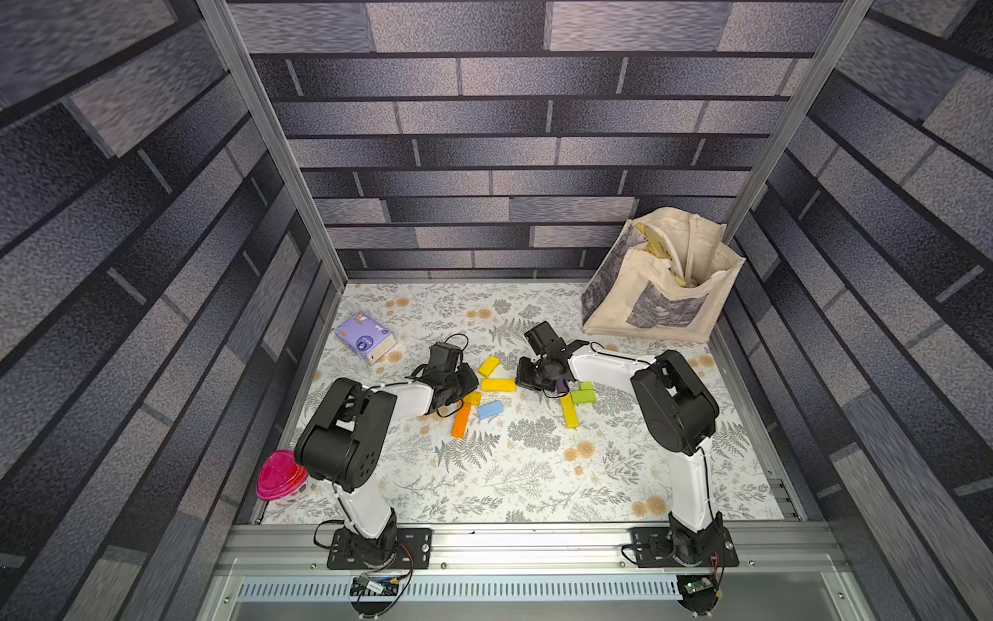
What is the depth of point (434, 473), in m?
0.855
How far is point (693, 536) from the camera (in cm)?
64.4
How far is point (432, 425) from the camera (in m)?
0.928
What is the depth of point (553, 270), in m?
1.257
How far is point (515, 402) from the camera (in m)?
0.967
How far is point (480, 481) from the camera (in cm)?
84.4
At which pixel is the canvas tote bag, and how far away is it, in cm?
(660, 273), 88.9 cm
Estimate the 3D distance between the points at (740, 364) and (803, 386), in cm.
22.8
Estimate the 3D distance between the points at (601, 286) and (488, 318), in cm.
35.0
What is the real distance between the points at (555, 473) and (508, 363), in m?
0.310
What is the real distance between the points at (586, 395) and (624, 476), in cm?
20.9
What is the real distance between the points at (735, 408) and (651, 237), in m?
0.483
